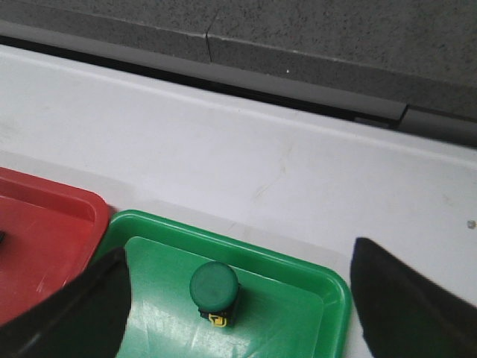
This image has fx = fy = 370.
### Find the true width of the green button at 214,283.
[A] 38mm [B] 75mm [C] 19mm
[A] 38mm

